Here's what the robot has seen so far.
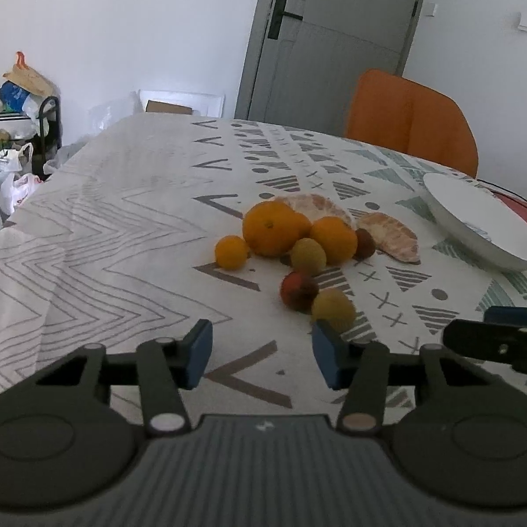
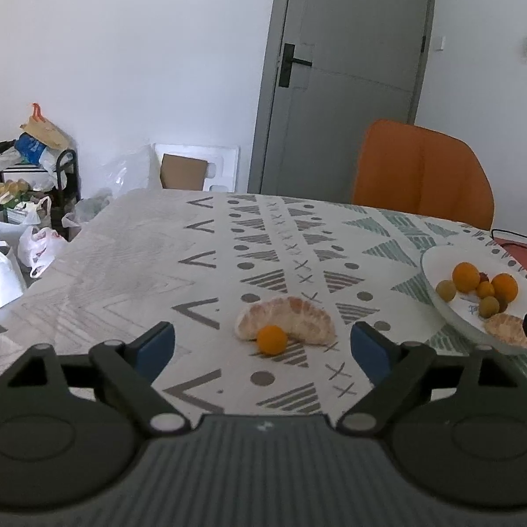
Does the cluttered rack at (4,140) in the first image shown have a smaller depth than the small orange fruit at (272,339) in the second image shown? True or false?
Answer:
False.
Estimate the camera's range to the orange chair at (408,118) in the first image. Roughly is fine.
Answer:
33 inches.
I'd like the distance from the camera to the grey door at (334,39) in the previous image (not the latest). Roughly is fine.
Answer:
57 inches.
